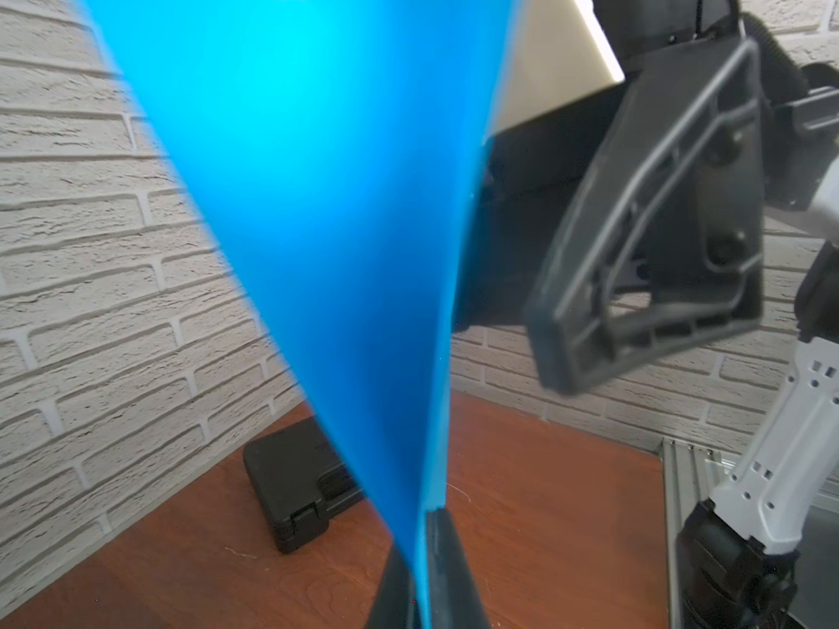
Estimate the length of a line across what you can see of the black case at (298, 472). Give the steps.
Physical size: about 17.8 cm
Opposite edges: (281, 429), (324, 532)
Apparent size = sqrt((324 - 281)^2 + (532 - 429)^2) = 112 px
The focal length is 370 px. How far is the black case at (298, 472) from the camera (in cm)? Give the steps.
Distance = focal length * physical size / apparent size = 370 * 17.8 / 112 = 58.8 cm
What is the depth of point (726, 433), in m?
0.65
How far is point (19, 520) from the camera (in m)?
0.49
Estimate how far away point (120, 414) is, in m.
0.56
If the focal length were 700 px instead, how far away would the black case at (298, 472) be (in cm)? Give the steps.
Distance = focal length * physical size / apparent size = 700 * 17.8 / 112 = 111.2 cm
